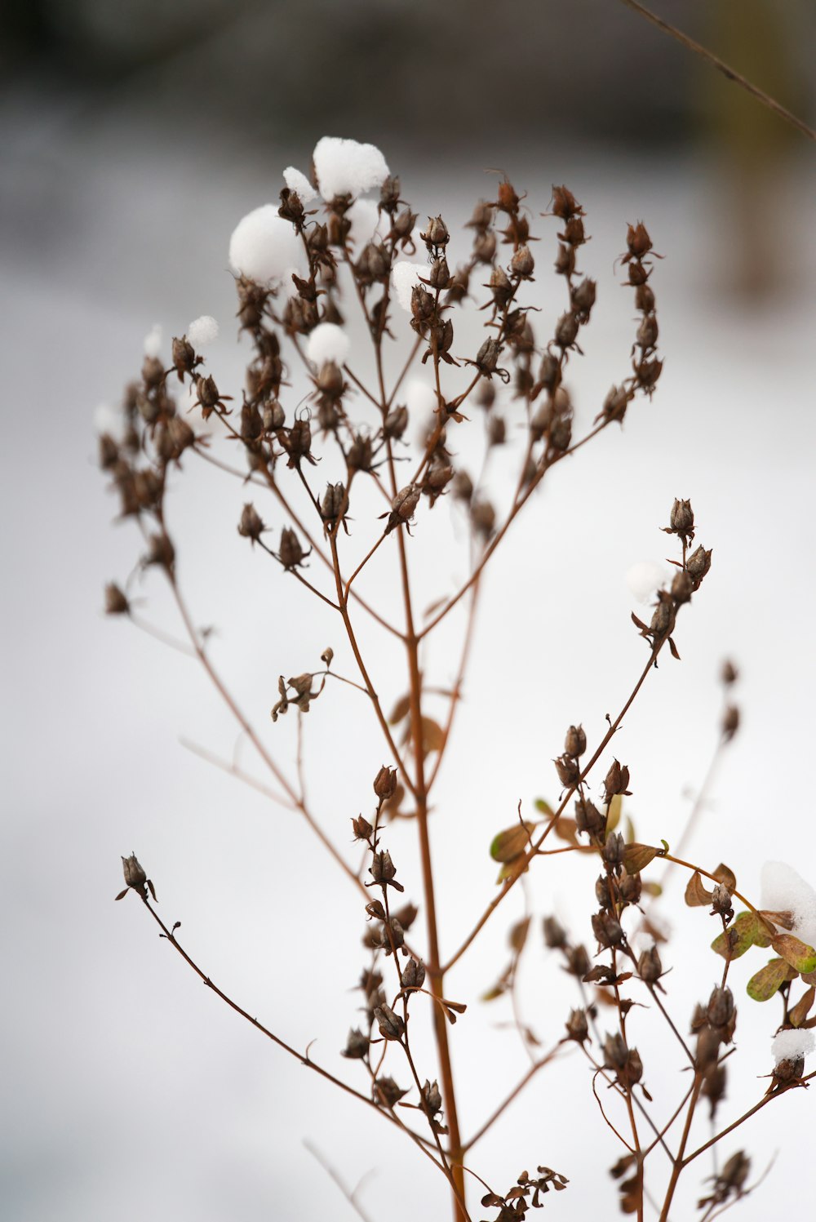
Query: Let's figure out how wide the white snow cap @ (x=265, y=248) is. Give it in m.
Result: 0.020 m.
